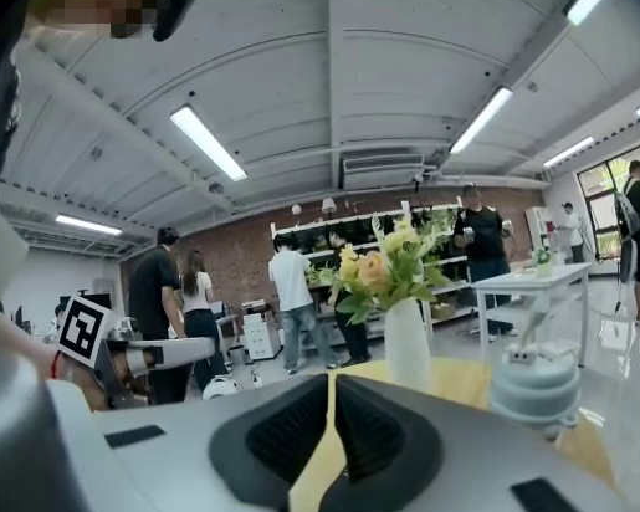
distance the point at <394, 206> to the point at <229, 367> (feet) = 12.9
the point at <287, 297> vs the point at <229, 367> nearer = point at <287, 297>
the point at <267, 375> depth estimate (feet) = 7.1
